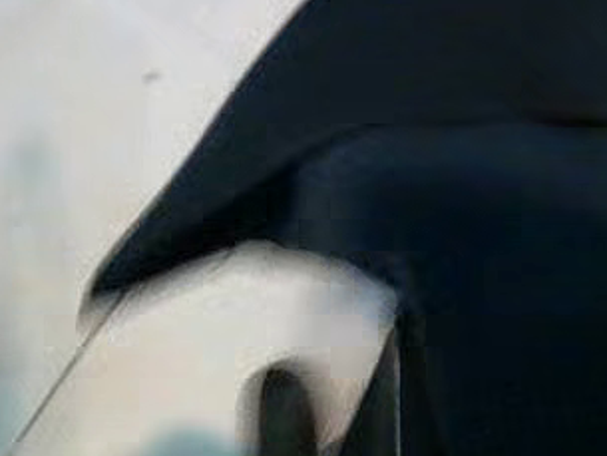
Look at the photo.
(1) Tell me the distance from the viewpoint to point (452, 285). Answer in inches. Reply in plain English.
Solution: The depth is 3.1 inches.
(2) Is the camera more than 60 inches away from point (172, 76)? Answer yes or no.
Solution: no
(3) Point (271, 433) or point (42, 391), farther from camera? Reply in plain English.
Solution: The more distant is point (42, 391).
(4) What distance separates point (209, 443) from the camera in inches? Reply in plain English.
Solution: Roughly 28.0 inches.
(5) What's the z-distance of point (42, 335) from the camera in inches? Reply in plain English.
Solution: Estimated at 31.7 inches.
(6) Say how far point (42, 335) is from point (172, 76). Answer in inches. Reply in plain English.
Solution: That's roughly 10.9 inches.
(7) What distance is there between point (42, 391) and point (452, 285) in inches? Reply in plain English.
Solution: Roughly 30.8 inches.
